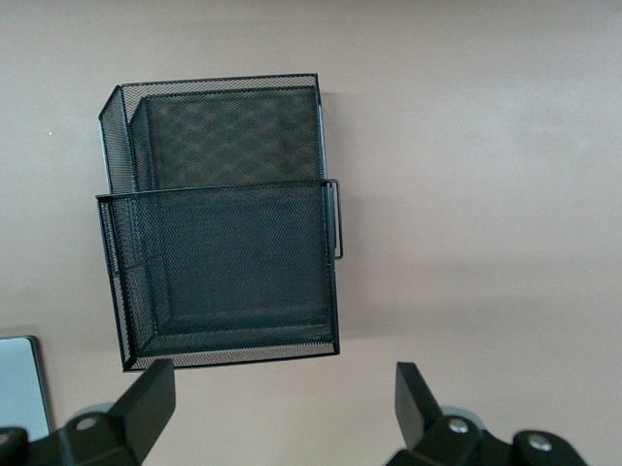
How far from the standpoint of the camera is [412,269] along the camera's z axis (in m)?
0.573

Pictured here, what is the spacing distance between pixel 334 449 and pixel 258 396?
0.516ft

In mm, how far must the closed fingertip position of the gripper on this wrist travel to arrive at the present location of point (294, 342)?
299

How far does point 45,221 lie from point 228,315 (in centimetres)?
29.9

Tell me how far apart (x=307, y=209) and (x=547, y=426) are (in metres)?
0.541

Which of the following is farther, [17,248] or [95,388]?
[95,388]

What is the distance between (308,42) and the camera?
523 mm

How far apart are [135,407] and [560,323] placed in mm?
664

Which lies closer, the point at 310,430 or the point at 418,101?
the point at 418,101

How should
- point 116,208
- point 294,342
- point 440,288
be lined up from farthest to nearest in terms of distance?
point 440,288
point 294,342
point 116,208

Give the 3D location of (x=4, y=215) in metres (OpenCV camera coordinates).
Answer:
(-0.447, -0.028, 0.538)

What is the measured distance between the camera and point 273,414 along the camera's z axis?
23.54 inches

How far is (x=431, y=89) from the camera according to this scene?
0.538 metres

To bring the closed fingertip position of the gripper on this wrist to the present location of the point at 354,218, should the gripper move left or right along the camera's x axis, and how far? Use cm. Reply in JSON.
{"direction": "right", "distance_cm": 7.1}

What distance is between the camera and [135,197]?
420 mm

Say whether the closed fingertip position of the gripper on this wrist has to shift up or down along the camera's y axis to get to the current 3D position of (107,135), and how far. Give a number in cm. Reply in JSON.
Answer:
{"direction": "up", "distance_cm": 17.0}

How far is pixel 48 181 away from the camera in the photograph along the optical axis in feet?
1.753

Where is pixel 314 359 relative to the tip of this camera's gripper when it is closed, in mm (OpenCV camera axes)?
(12, 136, 424)

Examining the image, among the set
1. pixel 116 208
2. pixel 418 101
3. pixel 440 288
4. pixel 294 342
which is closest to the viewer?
pixel 116 208

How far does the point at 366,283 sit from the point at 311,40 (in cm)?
36.1

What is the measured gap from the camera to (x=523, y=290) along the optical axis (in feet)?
1.921

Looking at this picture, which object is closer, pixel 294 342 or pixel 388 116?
pixel 294 342

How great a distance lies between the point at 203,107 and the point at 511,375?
632mm

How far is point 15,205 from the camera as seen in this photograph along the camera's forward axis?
53.7cm

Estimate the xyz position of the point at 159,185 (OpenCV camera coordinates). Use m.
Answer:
(-0.222, -0.070, 0.541)

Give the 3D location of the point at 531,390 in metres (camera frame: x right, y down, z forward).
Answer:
(0.357, 0.256, 0.610)

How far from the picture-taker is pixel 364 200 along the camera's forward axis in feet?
1.825
